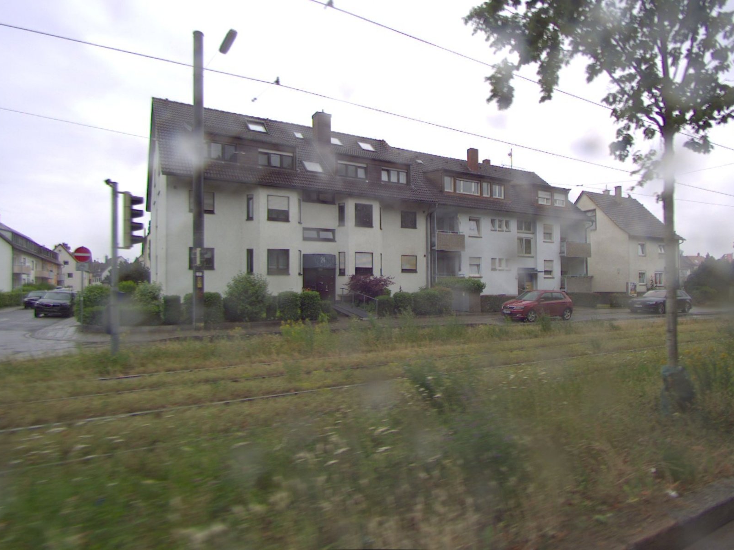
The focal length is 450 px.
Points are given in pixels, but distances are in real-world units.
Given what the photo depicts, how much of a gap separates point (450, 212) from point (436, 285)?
29.8 ft

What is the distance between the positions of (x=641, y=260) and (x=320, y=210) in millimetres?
32701

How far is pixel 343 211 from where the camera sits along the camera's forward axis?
26201 mm

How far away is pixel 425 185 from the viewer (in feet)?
97.4

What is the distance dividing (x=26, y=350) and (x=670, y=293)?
37.1ft

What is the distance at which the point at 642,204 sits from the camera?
47642mm

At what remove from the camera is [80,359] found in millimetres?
8803

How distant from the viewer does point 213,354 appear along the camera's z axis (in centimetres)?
949

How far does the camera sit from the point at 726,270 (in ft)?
122

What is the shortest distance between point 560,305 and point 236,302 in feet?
51.3

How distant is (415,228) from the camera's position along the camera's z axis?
29476 millimetres

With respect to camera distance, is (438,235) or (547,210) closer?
(438,235)

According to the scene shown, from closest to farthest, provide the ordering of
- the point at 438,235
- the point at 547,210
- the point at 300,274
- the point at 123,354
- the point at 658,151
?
1. the point at 658,151
2. the point at 123,354
3. the point at 300,274
4. the point at 438,235
5. the point at 547,210

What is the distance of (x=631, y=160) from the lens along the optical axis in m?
4.50

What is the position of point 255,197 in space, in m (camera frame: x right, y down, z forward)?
(-5.77, -3.85, 23.68)

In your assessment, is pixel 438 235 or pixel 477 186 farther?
pixel 477 186

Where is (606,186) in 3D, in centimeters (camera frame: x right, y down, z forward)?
(2562, -910, 4756)

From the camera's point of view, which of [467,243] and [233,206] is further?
[467,243]

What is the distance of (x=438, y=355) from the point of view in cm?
897

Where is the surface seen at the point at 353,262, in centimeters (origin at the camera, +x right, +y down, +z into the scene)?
(-81, -70, 2639)

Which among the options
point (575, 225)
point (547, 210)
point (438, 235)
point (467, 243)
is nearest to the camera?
point (438, 235)

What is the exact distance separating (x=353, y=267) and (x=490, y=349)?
1713cm

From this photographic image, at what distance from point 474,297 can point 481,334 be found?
13.0 meters
